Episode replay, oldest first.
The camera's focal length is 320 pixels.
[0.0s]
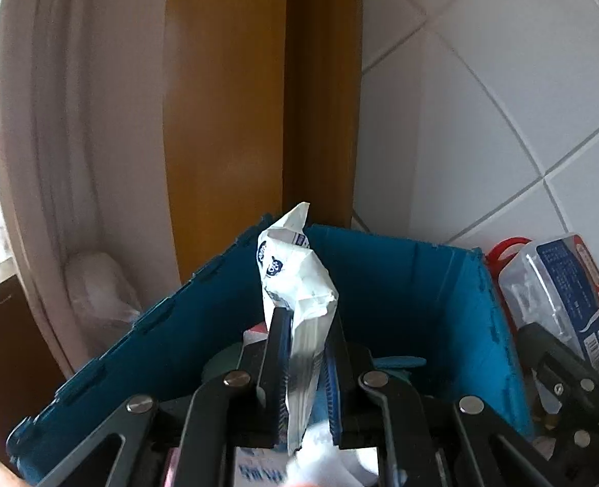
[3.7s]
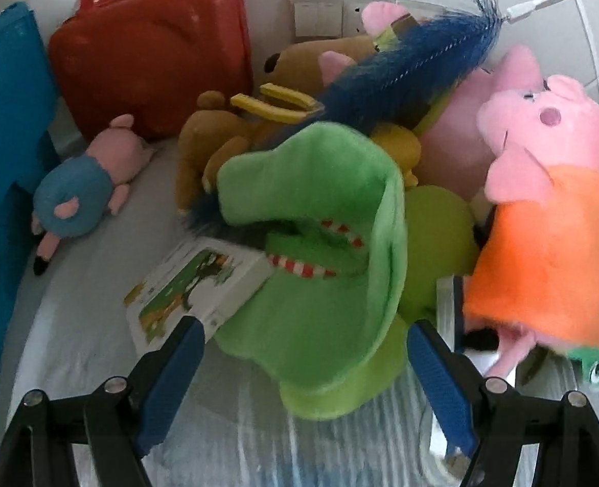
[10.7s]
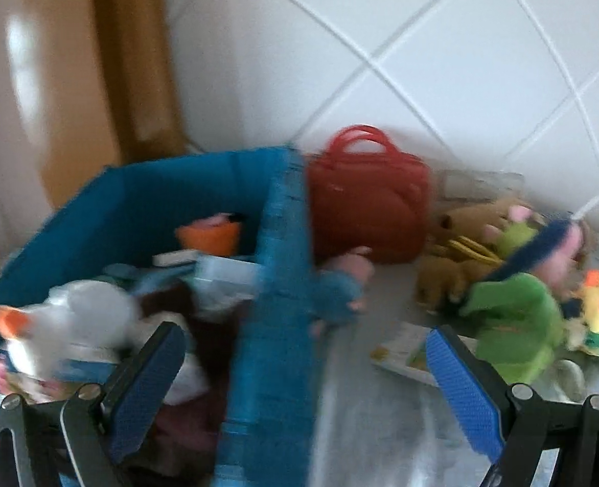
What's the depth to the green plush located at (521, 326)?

around 38.6 centimeters

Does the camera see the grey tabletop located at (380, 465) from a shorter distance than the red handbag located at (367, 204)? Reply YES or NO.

YES

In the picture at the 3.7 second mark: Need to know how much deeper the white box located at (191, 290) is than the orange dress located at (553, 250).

around 8.4 centimeters

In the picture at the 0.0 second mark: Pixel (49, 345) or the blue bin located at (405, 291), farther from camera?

pixel (49, 345)

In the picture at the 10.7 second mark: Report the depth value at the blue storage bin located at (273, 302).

around 24.1 centimeters

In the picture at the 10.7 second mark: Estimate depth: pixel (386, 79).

around 59.8 centimeters

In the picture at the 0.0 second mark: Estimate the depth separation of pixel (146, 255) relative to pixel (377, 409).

around 96.2 centimeters

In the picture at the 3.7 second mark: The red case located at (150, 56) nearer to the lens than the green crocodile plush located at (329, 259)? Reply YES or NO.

NO

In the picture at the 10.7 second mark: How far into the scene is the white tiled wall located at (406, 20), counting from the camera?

around 51.4 centimeters

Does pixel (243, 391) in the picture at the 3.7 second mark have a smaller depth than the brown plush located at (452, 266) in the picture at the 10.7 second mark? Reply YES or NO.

YES

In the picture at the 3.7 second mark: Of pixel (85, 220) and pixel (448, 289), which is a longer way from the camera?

pixel (85, 220)

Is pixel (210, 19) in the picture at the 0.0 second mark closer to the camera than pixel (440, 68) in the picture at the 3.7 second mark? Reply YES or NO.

NO

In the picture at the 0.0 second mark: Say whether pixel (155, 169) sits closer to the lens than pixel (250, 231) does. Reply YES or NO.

NO

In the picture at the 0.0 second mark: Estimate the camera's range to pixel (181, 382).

around 34.3 centimeters

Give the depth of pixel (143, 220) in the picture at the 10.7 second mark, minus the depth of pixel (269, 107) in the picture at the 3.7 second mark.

36.6 centimeters

